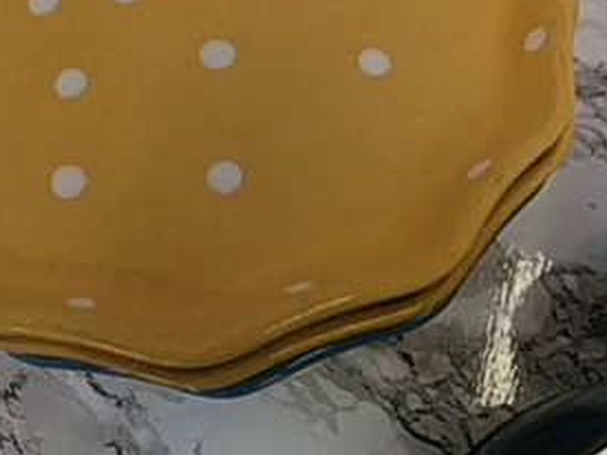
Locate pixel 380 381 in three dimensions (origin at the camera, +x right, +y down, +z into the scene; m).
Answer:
(0.023, 0.046, 0.220)

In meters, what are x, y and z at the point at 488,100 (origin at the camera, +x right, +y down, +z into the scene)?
(0.044, -0.032, 0.177)

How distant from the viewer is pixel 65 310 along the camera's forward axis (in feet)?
0.484

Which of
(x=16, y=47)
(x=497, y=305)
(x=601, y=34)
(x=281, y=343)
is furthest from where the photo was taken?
(x=601, y=34)

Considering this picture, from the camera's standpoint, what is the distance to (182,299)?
155 millimetres

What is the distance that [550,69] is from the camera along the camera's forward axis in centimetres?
16.9

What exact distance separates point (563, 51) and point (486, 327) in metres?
0.091

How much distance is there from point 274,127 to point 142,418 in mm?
103

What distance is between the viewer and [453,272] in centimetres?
15.6

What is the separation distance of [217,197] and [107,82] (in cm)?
4.1

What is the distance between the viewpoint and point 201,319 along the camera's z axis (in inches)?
5.89

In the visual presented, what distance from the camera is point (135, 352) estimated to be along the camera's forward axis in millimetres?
141

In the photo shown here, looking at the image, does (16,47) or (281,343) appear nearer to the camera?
(281,343)

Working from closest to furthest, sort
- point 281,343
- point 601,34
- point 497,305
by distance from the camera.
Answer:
point 281,343, point 497,305, point 601,34

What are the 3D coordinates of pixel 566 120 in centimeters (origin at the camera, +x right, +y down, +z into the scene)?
(6.0, -2.6, 16.4)

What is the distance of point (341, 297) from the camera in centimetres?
14.7

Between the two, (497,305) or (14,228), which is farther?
(497,305)

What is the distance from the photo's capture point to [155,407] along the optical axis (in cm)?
22.1

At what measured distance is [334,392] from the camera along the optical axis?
8.66 inches

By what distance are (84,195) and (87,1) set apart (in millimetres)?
53

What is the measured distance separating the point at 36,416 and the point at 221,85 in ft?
0.398
